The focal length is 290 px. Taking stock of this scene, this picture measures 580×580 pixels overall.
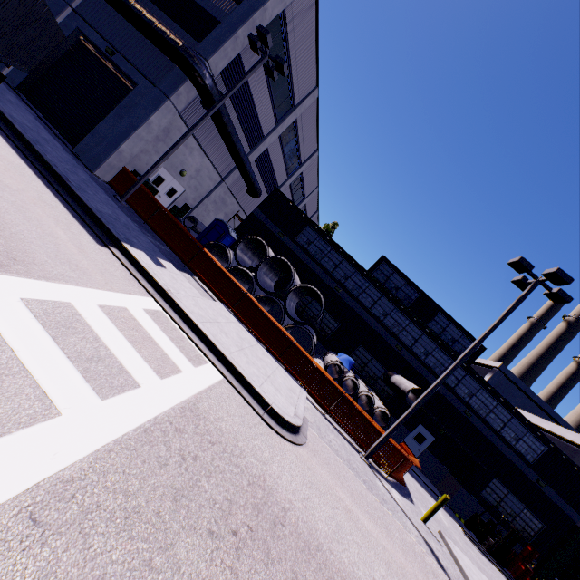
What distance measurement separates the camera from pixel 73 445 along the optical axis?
296 cm

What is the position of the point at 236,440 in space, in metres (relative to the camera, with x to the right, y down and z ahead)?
(-1.01, 2.82, 5.42)

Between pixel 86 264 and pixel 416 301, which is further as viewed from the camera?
pixel 416 301

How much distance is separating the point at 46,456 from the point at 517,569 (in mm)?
26291

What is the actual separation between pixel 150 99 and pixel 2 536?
16.6m

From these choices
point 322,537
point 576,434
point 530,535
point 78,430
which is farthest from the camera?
point 576,434

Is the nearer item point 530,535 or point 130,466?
point 130,466

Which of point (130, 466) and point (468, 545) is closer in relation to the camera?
point (130, 466)

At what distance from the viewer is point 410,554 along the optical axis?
7805 mm

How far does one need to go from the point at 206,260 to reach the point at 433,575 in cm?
1320

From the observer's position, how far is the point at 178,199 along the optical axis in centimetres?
1981

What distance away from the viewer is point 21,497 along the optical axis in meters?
2.30

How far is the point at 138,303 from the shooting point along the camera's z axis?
680cm

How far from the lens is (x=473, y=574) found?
33.1 ft

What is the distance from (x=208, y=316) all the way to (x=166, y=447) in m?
5.80

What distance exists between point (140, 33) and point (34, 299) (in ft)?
55.9

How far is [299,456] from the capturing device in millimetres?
7133

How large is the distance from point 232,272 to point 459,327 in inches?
736

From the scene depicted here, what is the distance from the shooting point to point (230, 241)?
20.0 metres

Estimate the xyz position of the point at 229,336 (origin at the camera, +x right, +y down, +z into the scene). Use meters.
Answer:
(-1.99, 1.54, 9.59)

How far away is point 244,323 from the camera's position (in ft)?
42.0

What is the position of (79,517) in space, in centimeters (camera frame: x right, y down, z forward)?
(-182, 196, 250)

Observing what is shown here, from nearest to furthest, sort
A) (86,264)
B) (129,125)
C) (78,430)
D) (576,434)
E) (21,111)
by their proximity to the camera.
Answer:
(78,430)
(86,264)
(21,111)
(129,125)
(576,434)
